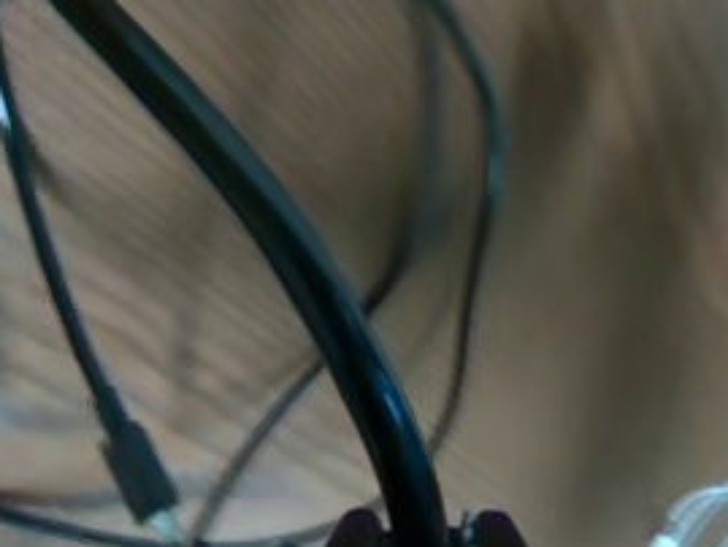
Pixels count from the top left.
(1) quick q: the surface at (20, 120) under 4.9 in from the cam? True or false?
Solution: false
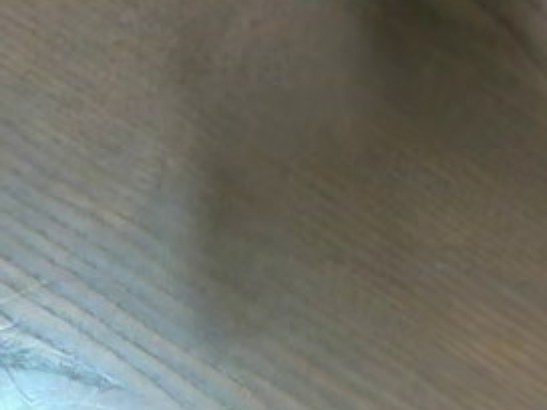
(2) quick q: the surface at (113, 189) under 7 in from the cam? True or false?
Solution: false
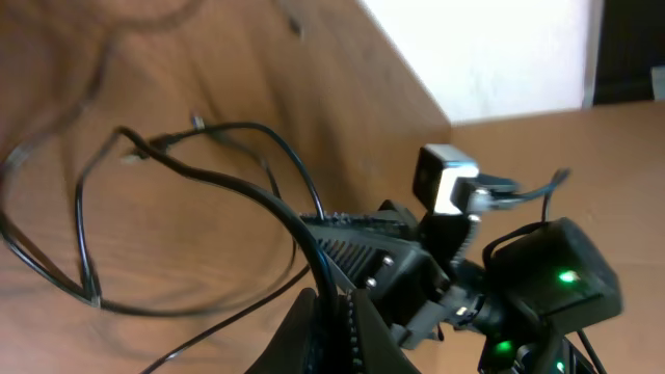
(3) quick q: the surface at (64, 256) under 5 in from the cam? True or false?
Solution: false
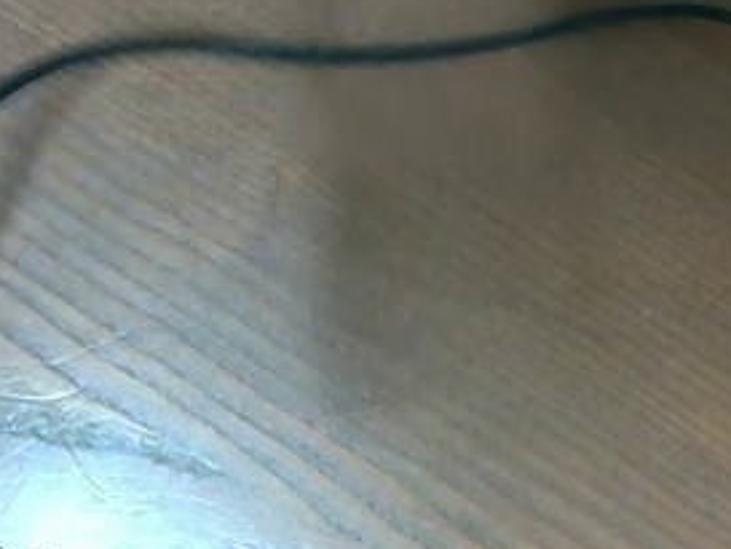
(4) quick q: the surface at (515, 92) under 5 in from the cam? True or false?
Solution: false
